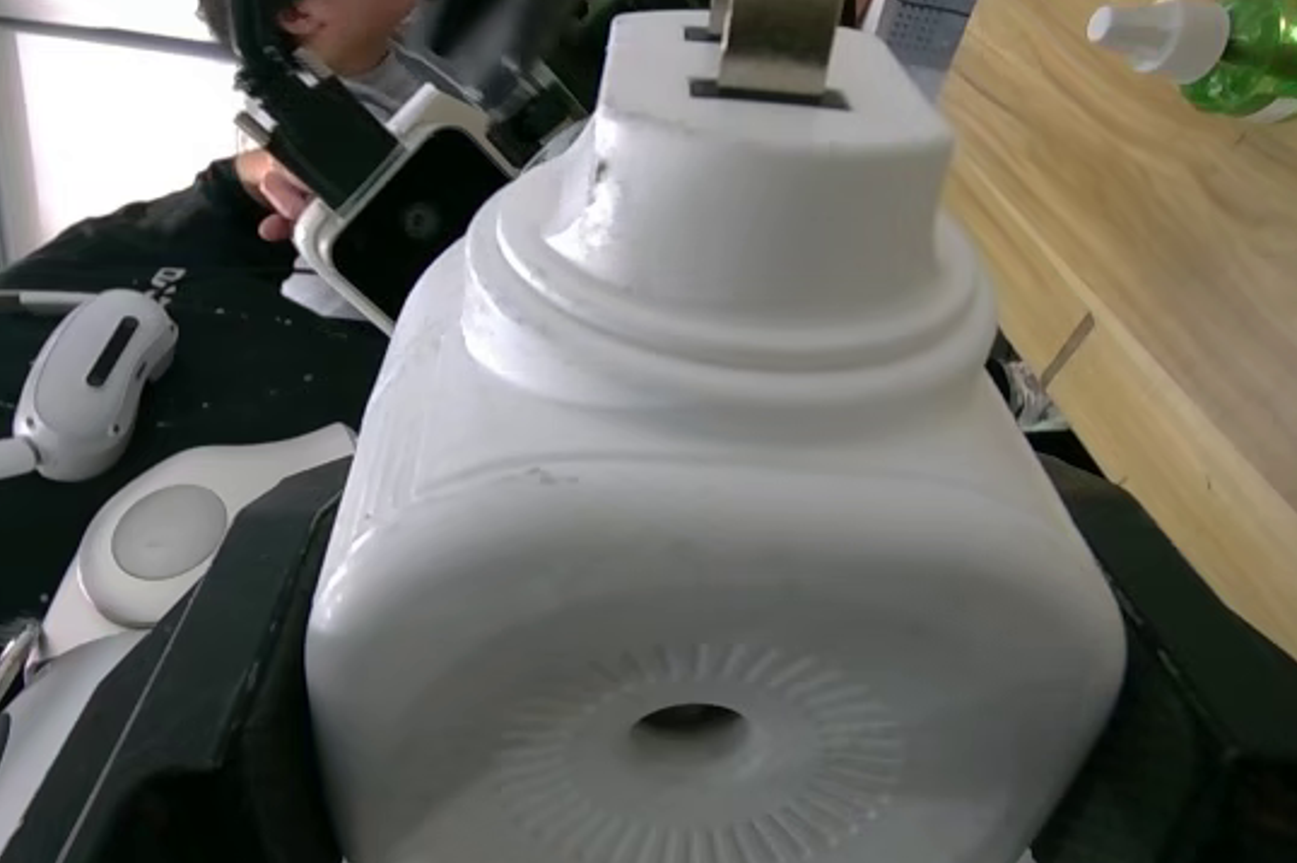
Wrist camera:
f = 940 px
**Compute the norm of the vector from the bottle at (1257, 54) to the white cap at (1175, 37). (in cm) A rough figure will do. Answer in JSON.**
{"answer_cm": 3}

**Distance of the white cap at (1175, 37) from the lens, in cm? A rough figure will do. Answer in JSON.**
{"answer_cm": 34}

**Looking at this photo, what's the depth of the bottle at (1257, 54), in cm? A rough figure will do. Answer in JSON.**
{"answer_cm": 34}

